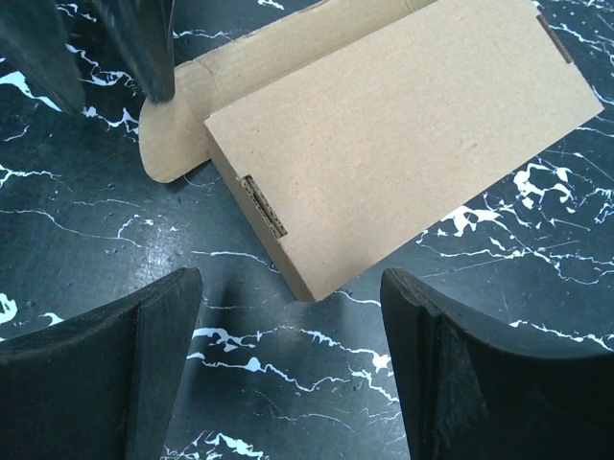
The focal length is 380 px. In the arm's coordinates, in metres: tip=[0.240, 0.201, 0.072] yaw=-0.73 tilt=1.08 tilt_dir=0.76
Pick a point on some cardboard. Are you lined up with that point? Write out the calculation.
Cardboard: pixel (343, 157)
Where the gripper would land, going straight down: (274, 285)
Error right in the picture ≈ 0.025 m
Error up in the picture ≈ 0.053 m
Picture right, in the arm's axes = (cos(yaw), sin(yaw)) = (cos(-0.73), sin(-0.73)) = (0.745, -0.667)
Picture up, in the arm's axes = (-sin(yaw), cos(yaw)) = (0.667, 0.745)
Move = error right · picture right + error up · picture up = 0.025 · (0.745, -0.667) + 0.053 · (0.667, 0.745) = (0.054, 0.023) m
Target = tip + move = (0.240, 0.201) + (0.054, 0.023) = (0.294, 0.224) m
Distance to move = √(0.054² + 0.023²) = 0.059 m
Lined up (within 0.02 m)? 0.059 ≥ 0.02, so no
